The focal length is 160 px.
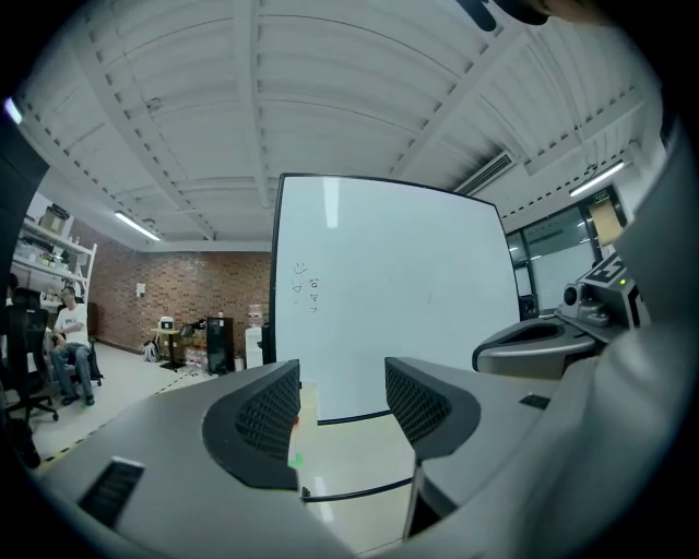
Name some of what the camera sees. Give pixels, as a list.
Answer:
- seated person (71, 340)
- brick wall (187, 287)

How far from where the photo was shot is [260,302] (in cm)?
313.7

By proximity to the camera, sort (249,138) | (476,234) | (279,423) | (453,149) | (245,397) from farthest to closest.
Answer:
1. (453,149)
2. (249,138)
3. (476,234)
4. (279,423)
5. (245,397)

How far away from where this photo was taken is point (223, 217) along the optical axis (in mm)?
2639

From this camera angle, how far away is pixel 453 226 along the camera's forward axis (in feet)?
2.160

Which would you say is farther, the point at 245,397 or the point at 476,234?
the point at 476,234

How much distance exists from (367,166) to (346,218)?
6.317ft

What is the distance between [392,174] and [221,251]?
12.278 feet

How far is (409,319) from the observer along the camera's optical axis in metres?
0.534

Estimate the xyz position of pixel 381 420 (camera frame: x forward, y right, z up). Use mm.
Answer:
(455, 119, -501)

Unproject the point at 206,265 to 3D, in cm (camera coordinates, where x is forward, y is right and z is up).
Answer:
(294.3, -305.6, 23.1)

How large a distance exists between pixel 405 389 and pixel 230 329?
3536 millimetres

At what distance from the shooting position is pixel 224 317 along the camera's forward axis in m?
2.790

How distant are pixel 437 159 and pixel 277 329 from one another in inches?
101.39

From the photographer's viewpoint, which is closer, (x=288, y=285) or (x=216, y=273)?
(x=288, y=285)

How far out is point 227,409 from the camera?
5.2 cm

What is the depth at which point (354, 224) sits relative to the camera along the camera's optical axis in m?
0.572

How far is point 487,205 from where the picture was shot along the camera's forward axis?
75.8 cm
